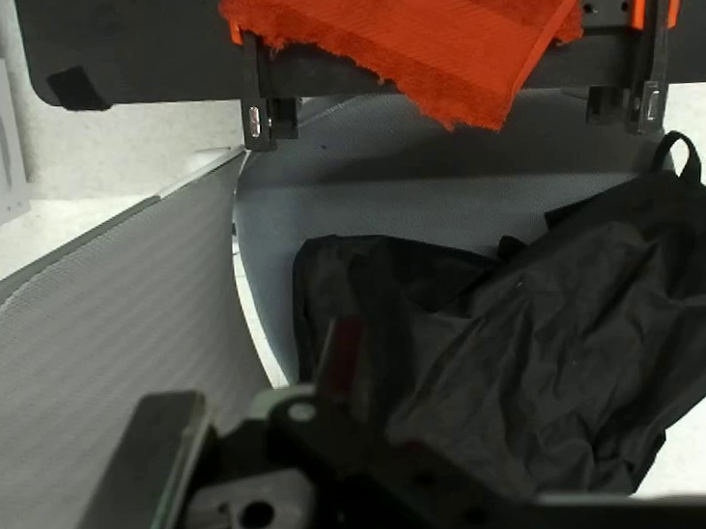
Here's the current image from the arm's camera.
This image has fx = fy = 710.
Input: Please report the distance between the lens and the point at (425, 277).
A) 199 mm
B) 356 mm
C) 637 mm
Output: C
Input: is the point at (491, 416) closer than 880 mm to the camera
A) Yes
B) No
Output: A
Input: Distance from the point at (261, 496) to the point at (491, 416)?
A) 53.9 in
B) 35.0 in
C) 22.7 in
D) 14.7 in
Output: C
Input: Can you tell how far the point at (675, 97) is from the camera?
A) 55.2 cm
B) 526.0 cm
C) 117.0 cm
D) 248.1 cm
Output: C
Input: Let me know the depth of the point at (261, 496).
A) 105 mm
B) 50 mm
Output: A
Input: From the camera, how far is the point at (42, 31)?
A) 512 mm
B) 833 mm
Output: A
